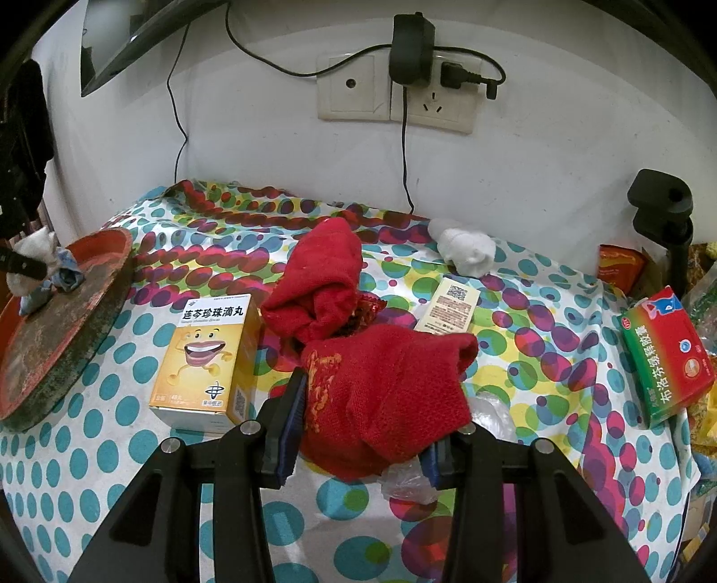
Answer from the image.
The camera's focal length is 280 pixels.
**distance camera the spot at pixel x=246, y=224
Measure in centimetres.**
31.5 centimetres

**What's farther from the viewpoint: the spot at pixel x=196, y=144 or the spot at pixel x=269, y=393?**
The spot at pixel x=196, y=144

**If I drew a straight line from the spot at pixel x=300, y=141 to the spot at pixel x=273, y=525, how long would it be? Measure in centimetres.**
36.7 centimetres

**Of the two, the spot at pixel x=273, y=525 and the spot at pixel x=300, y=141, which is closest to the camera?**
The spot at pixel x=273, y=525

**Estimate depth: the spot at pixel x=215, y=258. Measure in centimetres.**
25.9 centimetres

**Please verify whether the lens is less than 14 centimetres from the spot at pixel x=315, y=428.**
Yes

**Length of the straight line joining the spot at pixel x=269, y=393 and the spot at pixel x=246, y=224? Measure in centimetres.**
23.9 centimetres

